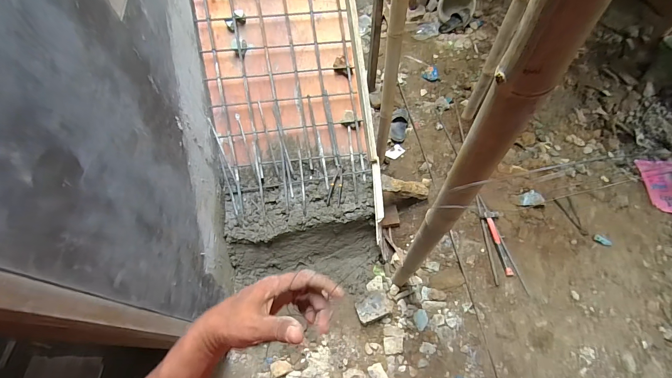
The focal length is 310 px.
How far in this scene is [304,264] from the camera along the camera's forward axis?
154.3 cm

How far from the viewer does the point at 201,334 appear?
0.338 metres

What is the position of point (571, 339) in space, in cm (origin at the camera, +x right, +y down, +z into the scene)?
(99.5, 63.2, 130.8)

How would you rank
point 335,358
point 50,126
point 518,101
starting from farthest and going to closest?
1. point 335,358
2. point 50,126
3. point 518,101

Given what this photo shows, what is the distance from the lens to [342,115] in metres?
1.574

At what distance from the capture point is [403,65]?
7.450 feet

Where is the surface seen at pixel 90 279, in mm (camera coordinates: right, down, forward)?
(-455, 168, 575)

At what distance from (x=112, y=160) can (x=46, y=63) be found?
210mm

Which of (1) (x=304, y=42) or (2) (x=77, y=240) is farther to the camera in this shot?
(1) (x=304, y=42)

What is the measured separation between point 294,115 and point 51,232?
3.867 feet

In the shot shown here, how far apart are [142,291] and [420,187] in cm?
126.5

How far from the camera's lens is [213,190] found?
4.515 feet

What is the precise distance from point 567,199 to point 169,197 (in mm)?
1903

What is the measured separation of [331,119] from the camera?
61.64 inches

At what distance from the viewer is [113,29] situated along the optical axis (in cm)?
77.3

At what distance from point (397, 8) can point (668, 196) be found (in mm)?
1907

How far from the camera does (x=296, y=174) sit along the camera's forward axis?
1558 millimetres

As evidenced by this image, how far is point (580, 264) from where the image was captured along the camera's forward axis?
4.857 ft

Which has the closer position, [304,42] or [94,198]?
[94,198]

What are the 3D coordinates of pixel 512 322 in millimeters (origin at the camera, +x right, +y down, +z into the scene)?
(758, 576, 1336)

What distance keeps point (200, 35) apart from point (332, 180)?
956mm

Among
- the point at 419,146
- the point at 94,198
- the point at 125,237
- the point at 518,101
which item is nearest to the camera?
the point at 518,101

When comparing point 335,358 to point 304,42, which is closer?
point 335,358
